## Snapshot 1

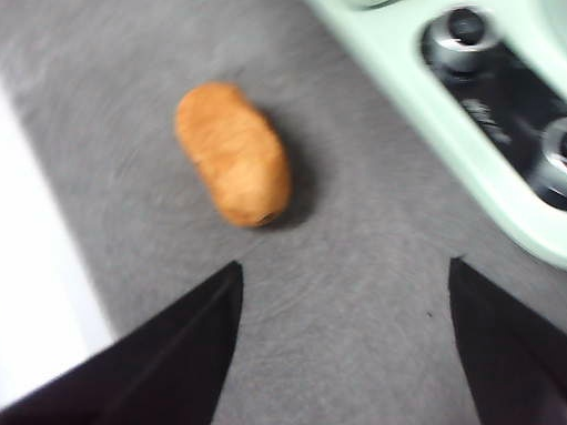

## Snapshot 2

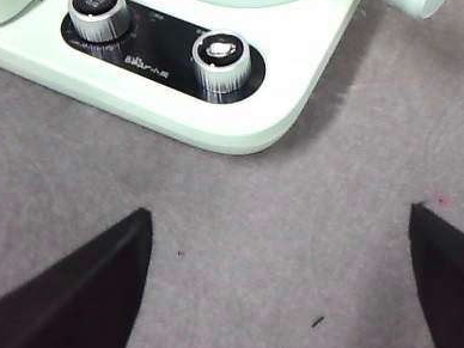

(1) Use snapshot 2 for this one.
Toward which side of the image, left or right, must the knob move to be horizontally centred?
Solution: right
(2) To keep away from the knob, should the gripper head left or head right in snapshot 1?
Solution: left
